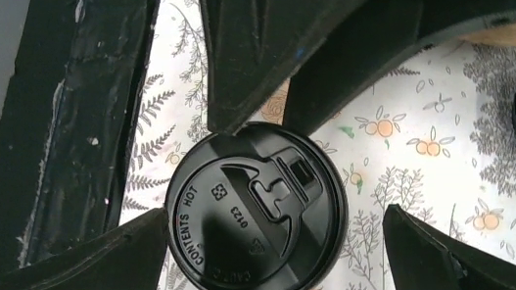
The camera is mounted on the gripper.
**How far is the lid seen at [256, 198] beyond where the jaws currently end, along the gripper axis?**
2.0 cm.

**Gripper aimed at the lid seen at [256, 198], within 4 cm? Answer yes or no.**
Yes.

